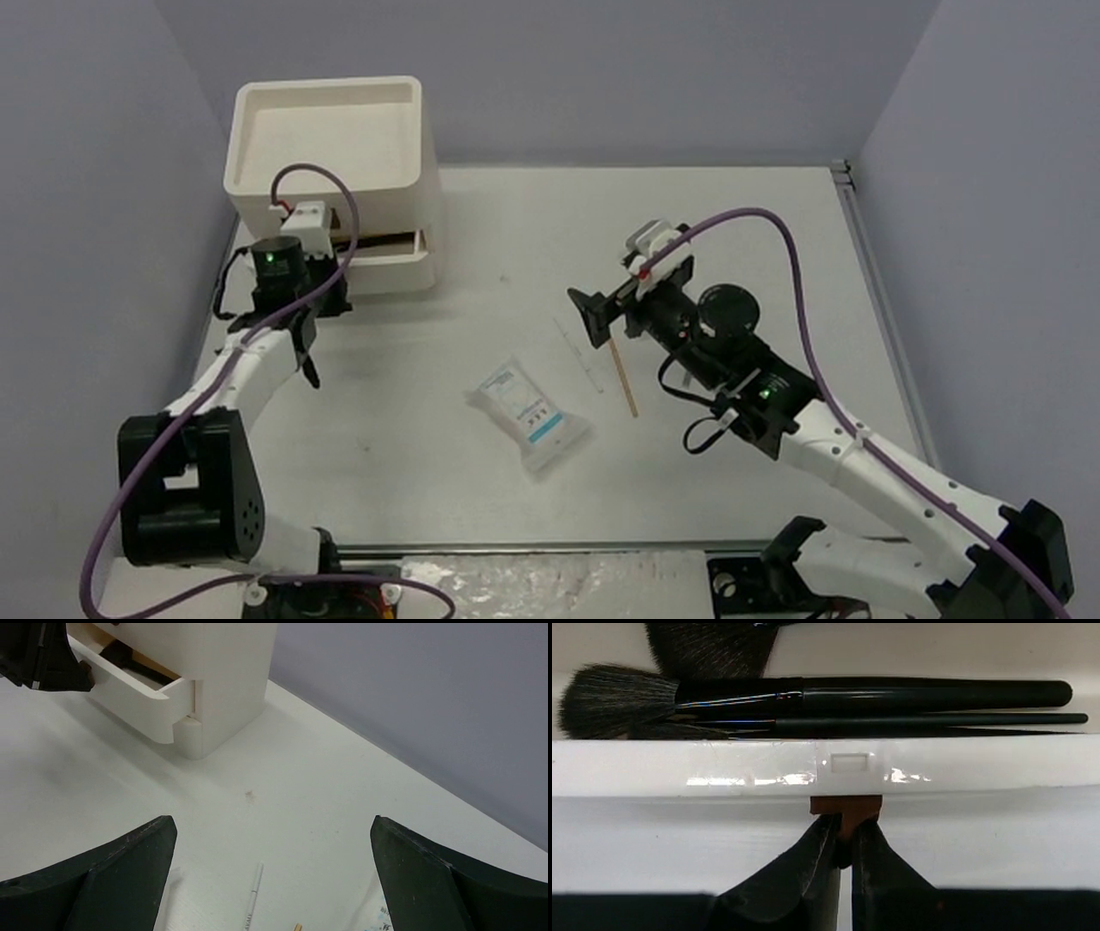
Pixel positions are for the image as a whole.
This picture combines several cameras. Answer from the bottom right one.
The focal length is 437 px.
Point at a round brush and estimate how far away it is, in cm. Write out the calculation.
Location: (619, 697)
Edges: (561, 701), (1068, 701)
Span in pixels = 1068 − 561 = 507 px
Physical span ≈ 22.2 cm
Distance = focal length × physical span ÷ span in pixels = 437 × 22.2 ÷ 507 = 19.1 cm
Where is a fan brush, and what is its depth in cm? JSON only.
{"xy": [700, 629], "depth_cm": 18.8}
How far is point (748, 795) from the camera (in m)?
0.11
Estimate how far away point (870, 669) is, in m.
0.20
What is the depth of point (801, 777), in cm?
11.2
